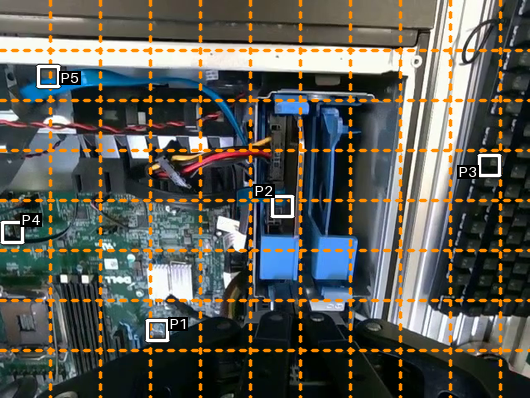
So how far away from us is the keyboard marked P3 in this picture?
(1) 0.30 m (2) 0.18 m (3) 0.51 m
1

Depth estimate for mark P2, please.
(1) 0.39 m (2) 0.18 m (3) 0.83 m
2

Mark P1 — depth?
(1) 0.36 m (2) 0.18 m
1

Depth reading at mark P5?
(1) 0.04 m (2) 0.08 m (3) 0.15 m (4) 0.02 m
3

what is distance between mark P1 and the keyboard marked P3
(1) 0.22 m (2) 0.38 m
2

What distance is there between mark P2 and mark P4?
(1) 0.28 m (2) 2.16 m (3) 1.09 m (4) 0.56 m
1

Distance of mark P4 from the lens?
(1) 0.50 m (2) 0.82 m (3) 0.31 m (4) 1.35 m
3

